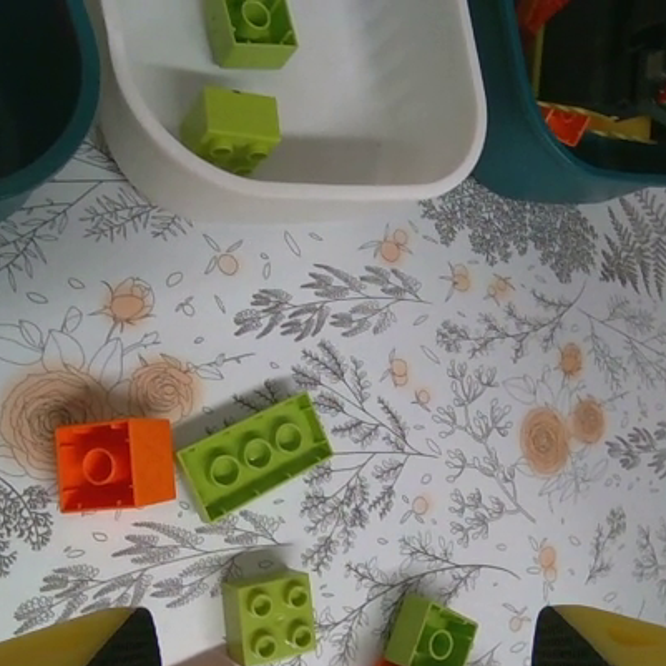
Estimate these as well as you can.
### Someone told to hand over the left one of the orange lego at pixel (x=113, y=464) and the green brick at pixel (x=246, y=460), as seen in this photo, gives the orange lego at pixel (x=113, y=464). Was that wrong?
No.

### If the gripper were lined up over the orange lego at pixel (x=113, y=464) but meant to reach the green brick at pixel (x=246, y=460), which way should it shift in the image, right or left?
Right.

